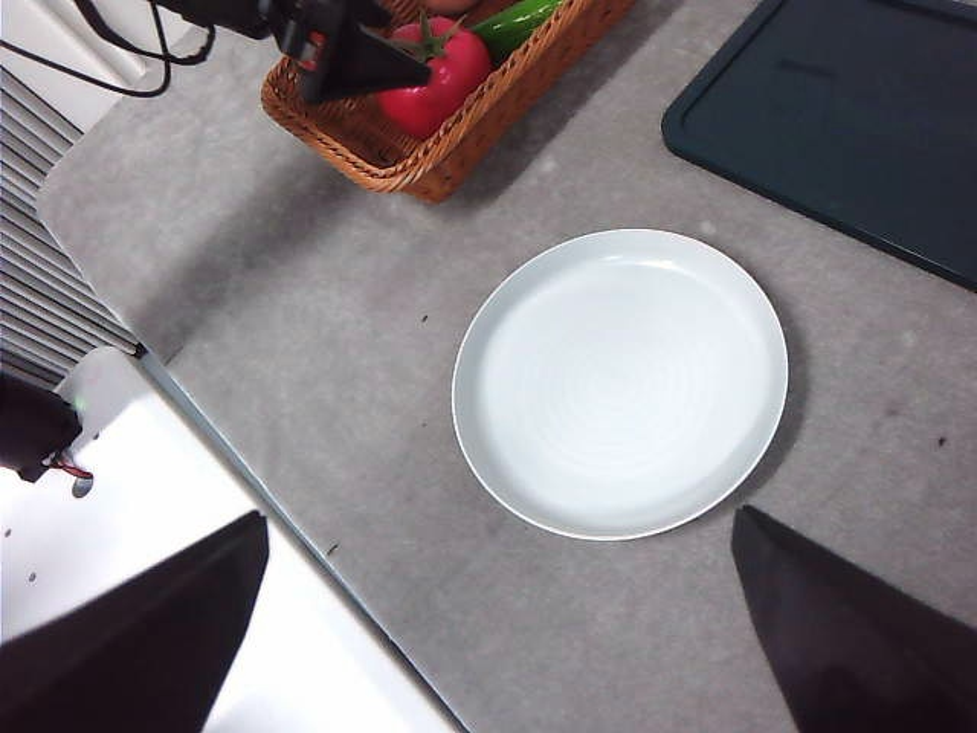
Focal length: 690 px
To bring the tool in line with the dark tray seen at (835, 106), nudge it right.
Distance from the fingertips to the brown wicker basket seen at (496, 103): 0.378 m.
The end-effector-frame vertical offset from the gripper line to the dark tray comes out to 0.067 m up.
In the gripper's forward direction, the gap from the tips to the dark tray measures 0.337 m.
